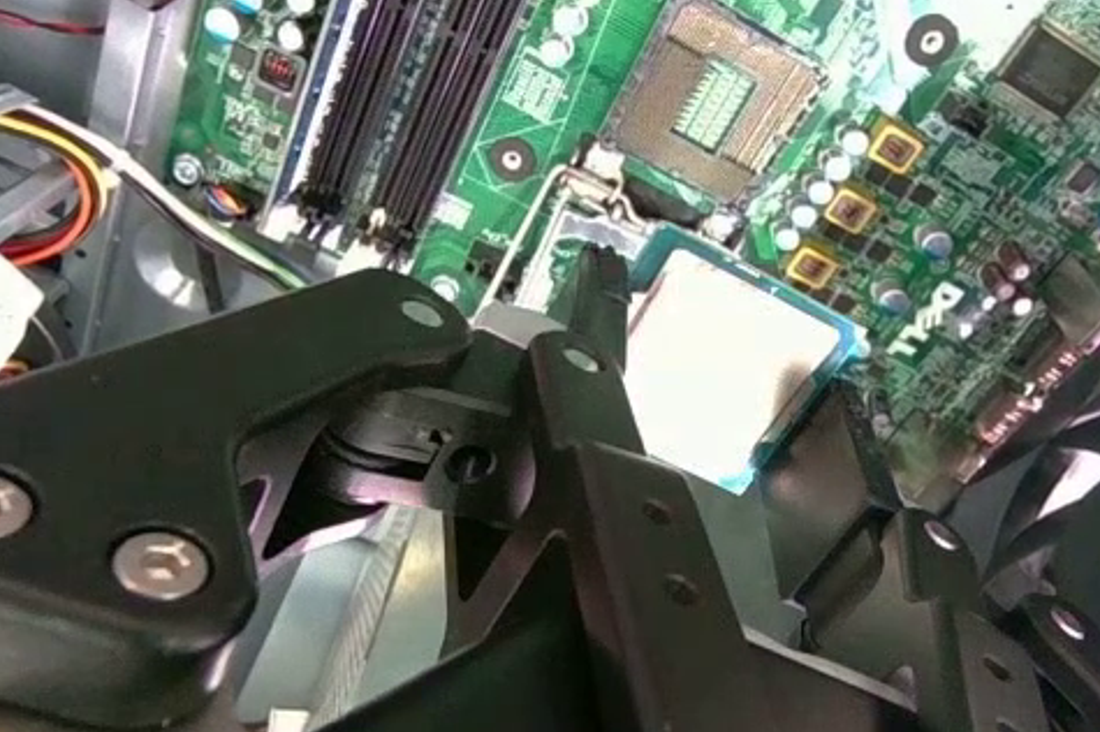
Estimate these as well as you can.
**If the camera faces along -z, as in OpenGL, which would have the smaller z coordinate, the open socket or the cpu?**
The open socket.

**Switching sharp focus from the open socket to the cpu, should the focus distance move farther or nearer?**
Nearer.

